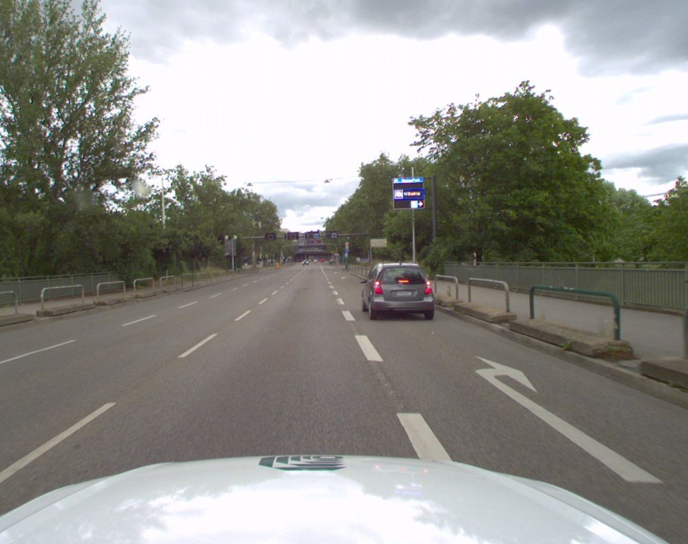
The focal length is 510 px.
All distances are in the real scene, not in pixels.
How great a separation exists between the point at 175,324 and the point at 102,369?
240 inches

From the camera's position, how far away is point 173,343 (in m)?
10.0

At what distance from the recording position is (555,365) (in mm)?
8059

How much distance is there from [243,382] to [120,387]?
61.4 inches

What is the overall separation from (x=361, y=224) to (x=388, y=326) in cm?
6169

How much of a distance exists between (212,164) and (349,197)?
70.7 ft

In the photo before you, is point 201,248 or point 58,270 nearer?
point 58,270

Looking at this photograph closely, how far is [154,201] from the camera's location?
7054 cm

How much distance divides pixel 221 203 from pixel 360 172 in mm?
21797

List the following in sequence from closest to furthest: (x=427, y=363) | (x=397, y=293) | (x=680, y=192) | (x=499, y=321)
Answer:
(x=427, y=363), (x=499, y=321), (x=397, y=293), (x=680, y=192)

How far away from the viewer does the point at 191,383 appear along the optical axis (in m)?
6.55

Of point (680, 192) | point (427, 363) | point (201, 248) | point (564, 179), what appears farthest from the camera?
point (680, 192)

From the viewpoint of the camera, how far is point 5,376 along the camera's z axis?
23.5 ft

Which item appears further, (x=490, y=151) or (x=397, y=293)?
(x=490, y=151)

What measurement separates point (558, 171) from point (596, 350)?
29986 mm

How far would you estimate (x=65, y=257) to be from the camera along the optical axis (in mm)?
30021

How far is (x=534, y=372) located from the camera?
295 inches

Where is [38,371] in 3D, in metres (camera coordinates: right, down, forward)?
(-4.68, 1.50, 7.42)

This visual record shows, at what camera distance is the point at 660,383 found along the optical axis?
634cm

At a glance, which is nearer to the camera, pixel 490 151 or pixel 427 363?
pixel 427 363

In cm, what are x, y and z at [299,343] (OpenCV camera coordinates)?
(-95, 138, 1013)

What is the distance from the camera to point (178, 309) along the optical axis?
18.7m

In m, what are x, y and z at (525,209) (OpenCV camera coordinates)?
(10.71, -3.72, 32.19)
